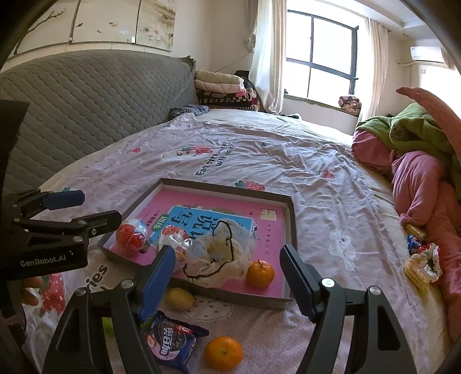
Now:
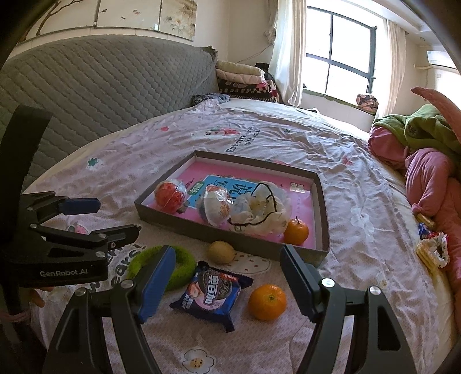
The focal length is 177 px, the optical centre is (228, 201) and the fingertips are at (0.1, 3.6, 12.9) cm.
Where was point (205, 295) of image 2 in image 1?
[160, 346]
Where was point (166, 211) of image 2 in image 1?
[125, 255]
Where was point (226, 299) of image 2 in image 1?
[180, 350]
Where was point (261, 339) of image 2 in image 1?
out of view
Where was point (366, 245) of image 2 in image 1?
[345, 277]
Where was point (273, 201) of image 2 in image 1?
[231, 246]
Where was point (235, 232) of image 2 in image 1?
[189, 281]
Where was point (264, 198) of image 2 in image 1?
[223, 240]
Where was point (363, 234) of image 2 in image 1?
[341, 265]
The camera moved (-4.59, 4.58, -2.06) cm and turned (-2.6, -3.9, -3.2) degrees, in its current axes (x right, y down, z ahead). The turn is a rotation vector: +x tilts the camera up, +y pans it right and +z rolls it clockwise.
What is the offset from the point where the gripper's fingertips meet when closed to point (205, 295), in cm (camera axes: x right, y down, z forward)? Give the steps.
Match in image 1: (160, 346)
Lens distortion: too large to triangulate
Estimated depth ~ 15.9 cm
Right of the camera ~ -2.4 cm
Down from the camera ~ 9.4 cm
From the fingertips = (right, down, depth) - fingertips = (-2.4, 9.4, 15.9) - (0.1, 3.6, 12.9) = (-2.5, 5.8, 3.0) cm
Between the fingers? no
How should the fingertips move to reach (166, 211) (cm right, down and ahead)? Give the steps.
Match in image 1: (125, 255)
Lens distortion: too large to triangulate
Estimated depth ~ 26.7 cm
Right of the camera ~ -9.9 cm
Down from the camera ~ 1.7 cm
From the fingertips = (right, down, depth) - fingertips = (-9.9, 1.7, 26.7) - (0.1, 3.6, 12.9) = (-10.0, -1.9, 13.8) cm
Between the fingers? no
